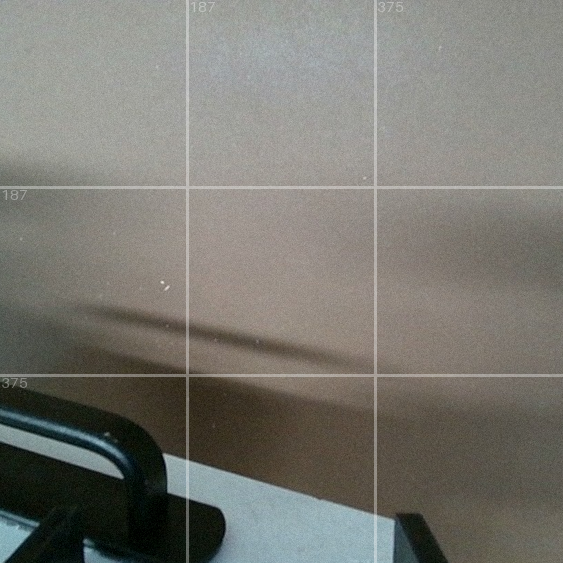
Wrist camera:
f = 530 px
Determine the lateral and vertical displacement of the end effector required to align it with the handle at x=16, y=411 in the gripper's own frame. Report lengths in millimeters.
63 left / 39 up
